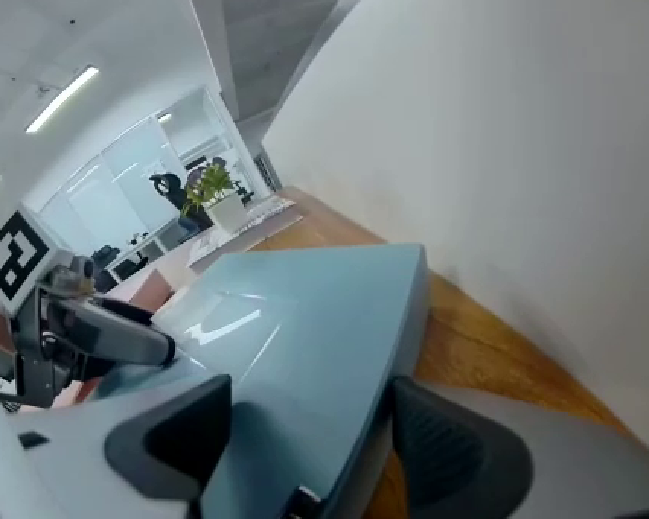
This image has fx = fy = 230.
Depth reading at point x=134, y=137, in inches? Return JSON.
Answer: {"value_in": 106.5}
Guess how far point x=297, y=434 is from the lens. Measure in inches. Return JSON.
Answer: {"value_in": 2.8}
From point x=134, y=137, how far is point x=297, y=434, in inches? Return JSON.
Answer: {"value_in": 175.0}
